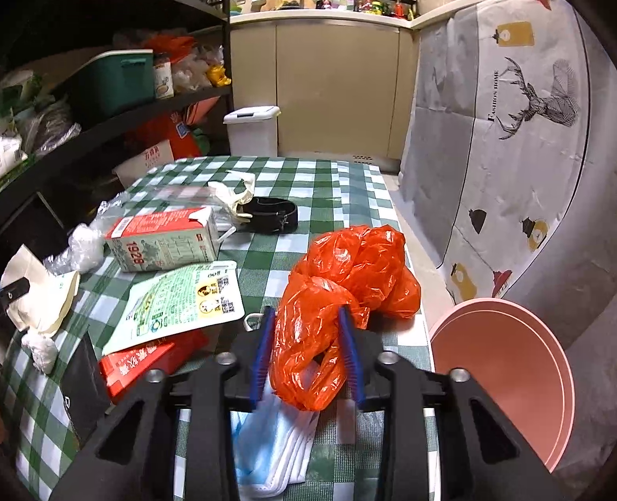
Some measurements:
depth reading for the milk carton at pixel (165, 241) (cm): 19.7
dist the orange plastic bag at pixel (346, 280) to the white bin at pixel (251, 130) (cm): 86.5
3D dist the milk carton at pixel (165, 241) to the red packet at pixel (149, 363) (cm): 11.7
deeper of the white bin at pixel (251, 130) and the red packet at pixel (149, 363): white bin
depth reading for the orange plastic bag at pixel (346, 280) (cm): 14.2
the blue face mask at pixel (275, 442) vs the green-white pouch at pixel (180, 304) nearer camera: blue face mask
